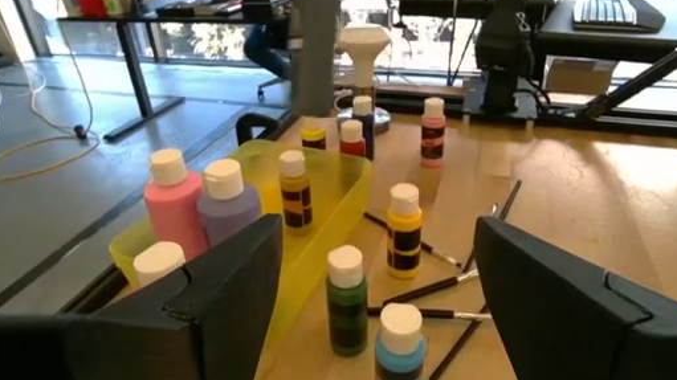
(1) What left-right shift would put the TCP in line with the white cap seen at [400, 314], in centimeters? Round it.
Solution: right by 3 centimeters
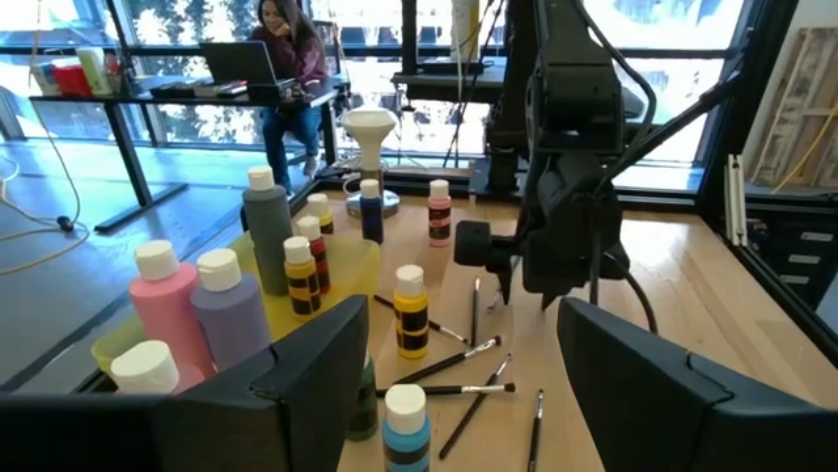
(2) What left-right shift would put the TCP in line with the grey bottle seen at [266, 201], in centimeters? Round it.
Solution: left by 19 centimeters
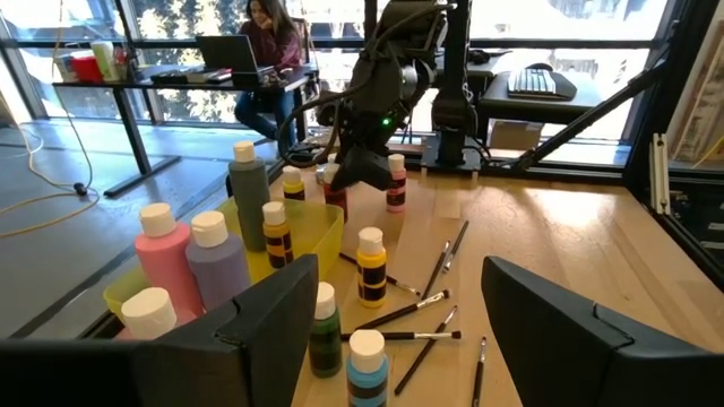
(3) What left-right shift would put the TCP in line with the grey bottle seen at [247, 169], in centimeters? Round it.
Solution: left by 17 centimeters
